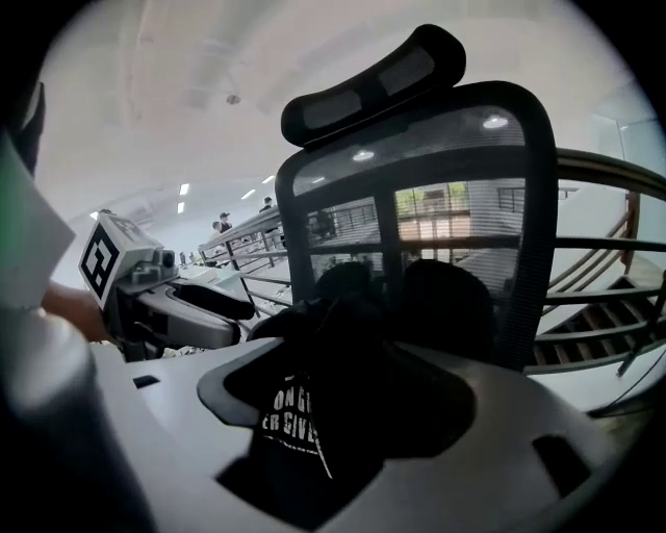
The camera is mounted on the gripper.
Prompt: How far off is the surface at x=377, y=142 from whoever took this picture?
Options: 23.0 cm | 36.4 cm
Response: 23.0 cm

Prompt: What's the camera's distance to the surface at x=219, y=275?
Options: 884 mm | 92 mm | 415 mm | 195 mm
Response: 884 mm

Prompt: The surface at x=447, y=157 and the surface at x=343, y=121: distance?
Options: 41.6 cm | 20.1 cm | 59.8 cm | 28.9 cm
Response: 20.1 cm

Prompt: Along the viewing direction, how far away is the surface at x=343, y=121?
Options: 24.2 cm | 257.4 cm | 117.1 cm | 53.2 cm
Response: 24.2 cm

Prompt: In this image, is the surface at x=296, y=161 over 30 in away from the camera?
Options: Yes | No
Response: No

